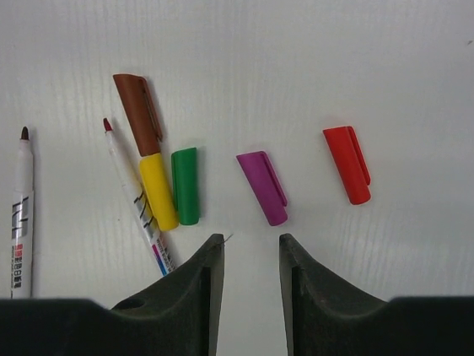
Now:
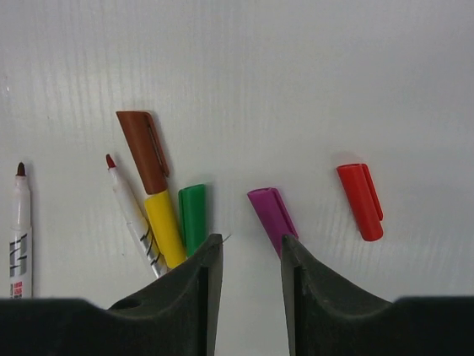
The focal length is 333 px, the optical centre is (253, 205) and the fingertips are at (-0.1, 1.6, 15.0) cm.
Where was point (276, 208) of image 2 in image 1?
[265, 172]
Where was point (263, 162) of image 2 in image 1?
[252, 125]
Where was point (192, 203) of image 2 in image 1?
[184, 168]
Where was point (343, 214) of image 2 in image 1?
[331, 177]
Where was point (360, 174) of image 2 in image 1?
[347, 137]
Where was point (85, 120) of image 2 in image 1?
[85, 85]
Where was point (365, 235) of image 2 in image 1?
[353, 199]
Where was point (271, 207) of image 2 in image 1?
[260, 172]
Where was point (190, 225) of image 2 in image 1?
[182, 190]
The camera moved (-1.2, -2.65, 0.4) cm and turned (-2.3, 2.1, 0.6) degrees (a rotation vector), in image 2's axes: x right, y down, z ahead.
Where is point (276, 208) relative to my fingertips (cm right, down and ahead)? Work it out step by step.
In image 1: (265, 172)
Lens distortion: small
Corrected for the turn = (265, 172) rotated by (2.3, -2.1, -0.6) degrees = (252, 158)
Disparity in y = 158 - 208 = -50 px
Pixels from centre = 158 - 205 = -47 px
Depth = (focal length * move down - pixels from centre * move ahead) / disparity = (333 * (-2.65) - (-47) * 0.4) / (-50) = (-882.45 - (-18.8)) / (-50) = -863.65 / (-50) = 17.3 cm
Right of the camera = (x - centre x) * depth / focal length = (276 - 253) * 17.3 / 333 = 1.2 cm
Down from the camera = (y - centre y) * depth / focal length = (208 - 205) * 17.3 / 333 = 0.2 cm
From the fingertips = (right, down, depth) - fingertips = (1.2, 0.2, 17.3) - (-0.1, 1.6, 15.0) = (1.3, -1.4, 2.3) cm
Between the fingers? no
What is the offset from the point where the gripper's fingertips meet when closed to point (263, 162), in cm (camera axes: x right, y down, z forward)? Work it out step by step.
In image 1: (252, 125)
Lens distortion: small
Corrected for the turn = (252, 125) rotated by (2.3, -2.1, -0.6) degrees = (239, 111)
Disparity in y = 111 - 162 = -51 px
Pixels from centre = 111 - 205 = -94 px
Depth = (focal length * move down - pixels from centre * move ahead) / disparity = (333 * (-2.65) - (-94) * 0.4) / (-51) = (-882.45 - (-37.6)) / (-51) = -844.85 / (-51) = 16.6 cm
Right of the camera = (x - centre x) * depth / focal length = (263 - 253) * 16.6 / 333 = 0.5 cm
Down from the camera = (y - centre y) * depth / focal length = (162 - 205) * 16.6 / 333 = -2.1 cm
From the fingertips = (right, down, depth) - fingertips = (0.5, -2.1, 16.6) - (-0.1, 1.6, 15.0) = (0.6, -3.7, 1.6) cm
Between the fingers? no
